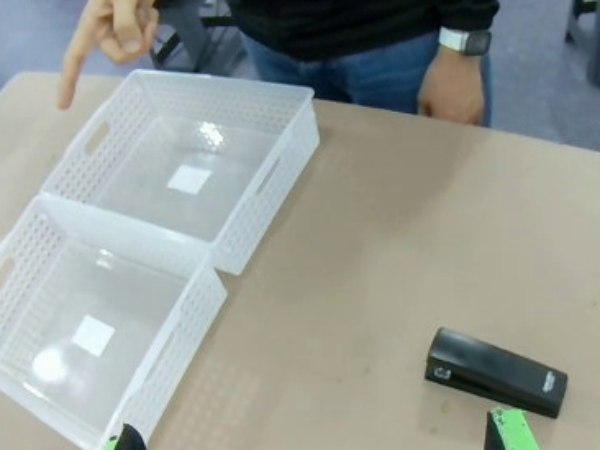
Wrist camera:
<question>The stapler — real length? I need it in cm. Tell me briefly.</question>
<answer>The estimate for the length of the stapler is 11.3 centimeters.</answer>
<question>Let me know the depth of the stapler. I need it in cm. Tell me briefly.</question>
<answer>The camera sees the stapler at a depth of 45.4 centimeters.</answer>
